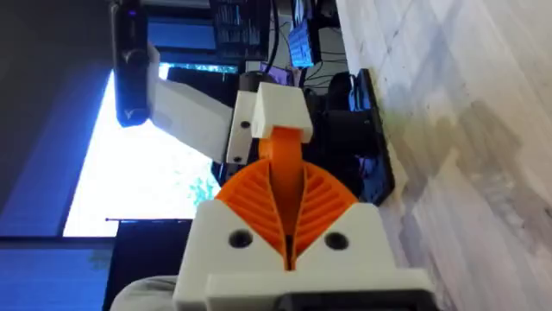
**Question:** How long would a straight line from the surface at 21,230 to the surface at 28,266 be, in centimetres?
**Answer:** 30.0 centimetres

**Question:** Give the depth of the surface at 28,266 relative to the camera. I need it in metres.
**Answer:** 2.094 metres

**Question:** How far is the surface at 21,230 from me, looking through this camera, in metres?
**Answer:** 2.239 metres

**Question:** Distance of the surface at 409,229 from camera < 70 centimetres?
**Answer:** Yep

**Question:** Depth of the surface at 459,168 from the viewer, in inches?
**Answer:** 10.3 inches

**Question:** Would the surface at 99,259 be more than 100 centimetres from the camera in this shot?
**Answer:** Yep

